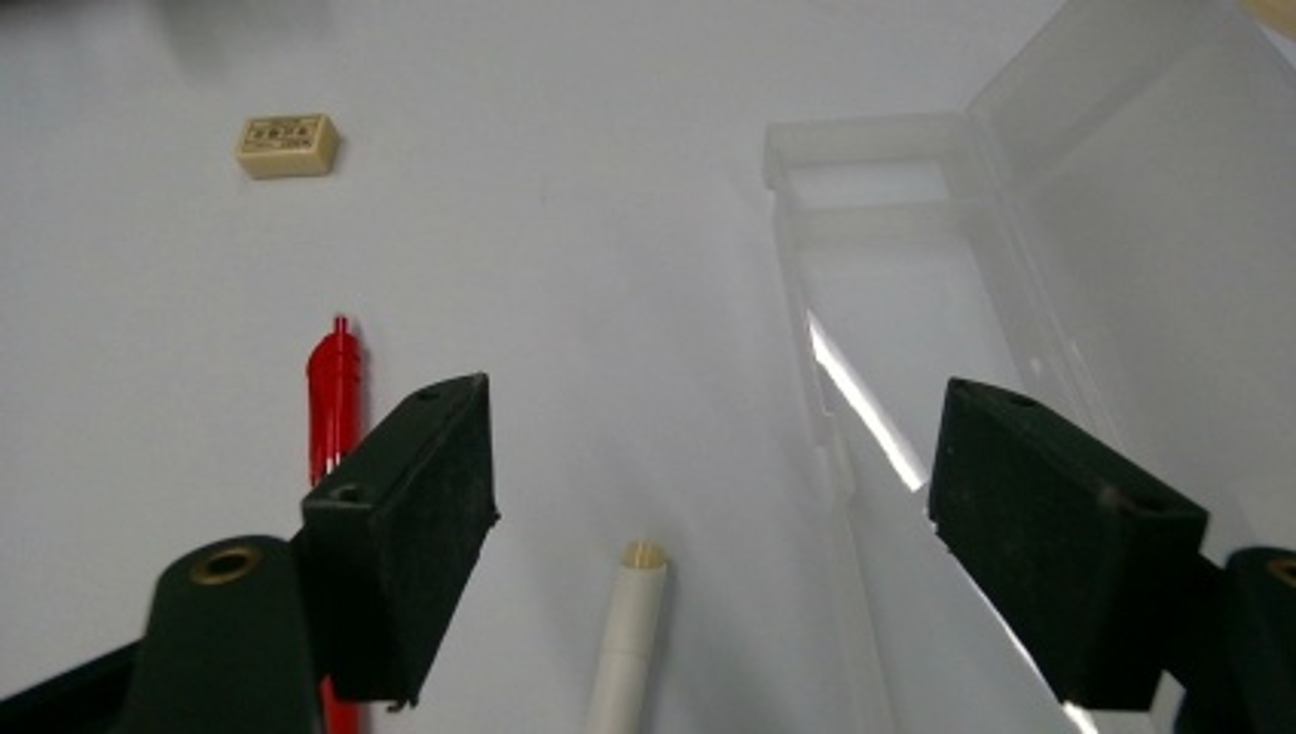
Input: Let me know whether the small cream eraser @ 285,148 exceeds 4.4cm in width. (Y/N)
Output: N
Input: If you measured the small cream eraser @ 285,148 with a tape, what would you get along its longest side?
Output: 3.7cm
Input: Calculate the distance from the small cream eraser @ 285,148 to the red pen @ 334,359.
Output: 10.4cm
